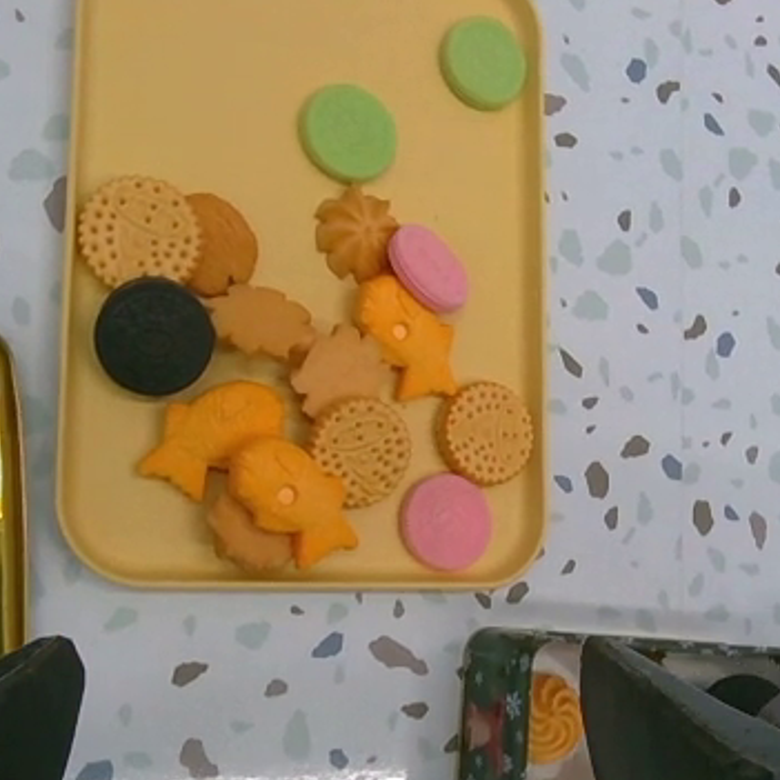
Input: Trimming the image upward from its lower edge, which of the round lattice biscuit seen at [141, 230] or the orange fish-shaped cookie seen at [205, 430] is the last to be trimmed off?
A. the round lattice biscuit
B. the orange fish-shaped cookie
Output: A.
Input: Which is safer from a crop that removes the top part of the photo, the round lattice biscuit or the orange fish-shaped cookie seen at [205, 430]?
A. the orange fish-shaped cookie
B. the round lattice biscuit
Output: A.
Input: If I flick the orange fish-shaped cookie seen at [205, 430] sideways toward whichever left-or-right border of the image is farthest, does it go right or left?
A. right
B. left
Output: A.
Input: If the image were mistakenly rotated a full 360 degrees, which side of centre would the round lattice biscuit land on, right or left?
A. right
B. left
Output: B.
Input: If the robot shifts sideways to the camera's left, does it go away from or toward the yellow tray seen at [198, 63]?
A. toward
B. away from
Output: A.
